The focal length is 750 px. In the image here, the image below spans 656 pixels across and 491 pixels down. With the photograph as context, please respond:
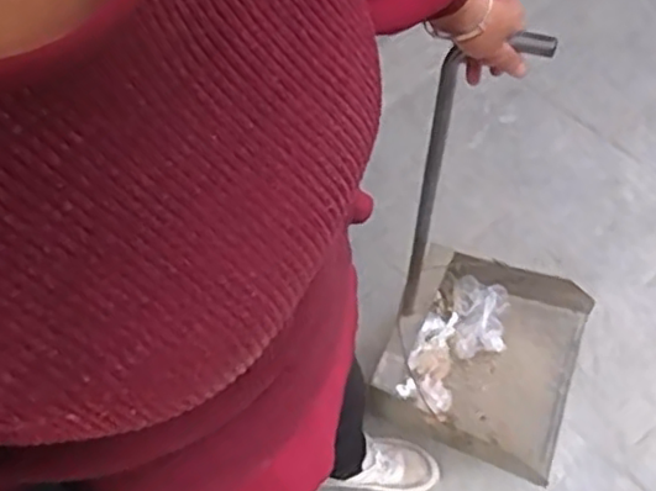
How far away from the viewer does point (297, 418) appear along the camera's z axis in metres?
0.49

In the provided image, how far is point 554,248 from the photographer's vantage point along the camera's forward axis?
4.880ft

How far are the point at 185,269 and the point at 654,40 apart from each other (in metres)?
1.84

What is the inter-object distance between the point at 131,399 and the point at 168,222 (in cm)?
6.0

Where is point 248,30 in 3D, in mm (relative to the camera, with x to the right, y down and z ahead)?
(-27, -74, 254)

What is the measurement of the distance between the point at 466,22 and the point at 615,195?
1.05 meters

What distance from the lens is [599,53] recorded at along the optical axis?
1791 mm

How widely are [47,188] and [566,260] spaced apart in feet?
4.48

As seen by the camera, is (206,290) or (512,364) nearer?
(206,290)

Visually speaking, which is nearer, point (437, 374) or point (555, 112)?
point (437, 374)

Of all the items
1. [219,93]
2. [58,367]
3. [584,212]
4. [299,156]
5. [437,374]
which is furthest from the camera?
[584,212]

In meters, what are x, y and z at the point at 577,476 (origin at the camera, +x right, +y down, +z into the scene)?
(0.411, 0.380, 1.222)

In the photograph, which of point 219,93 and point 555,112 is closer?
point 219,93

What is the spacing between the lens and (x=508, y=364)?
47.25 inches

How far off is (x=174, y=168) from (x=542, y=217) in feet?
4.57

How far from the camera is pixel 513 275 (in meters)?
1.25

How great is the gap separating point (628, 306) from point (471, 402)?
1.405ft

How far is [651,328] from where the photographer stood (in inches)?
53.64

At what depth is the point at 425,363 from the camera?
1.20 meters

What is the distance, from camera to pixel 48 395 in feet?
0.73

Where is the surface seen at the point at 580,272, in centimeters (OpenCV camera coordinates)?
(49.5, 5.2, 145.0)

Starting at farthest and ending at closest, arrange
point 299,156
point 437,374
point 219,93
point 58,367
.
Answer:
point 437,374 → point 299,156 → point 219,93 → point 58,367

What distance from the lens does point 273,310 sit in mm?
287
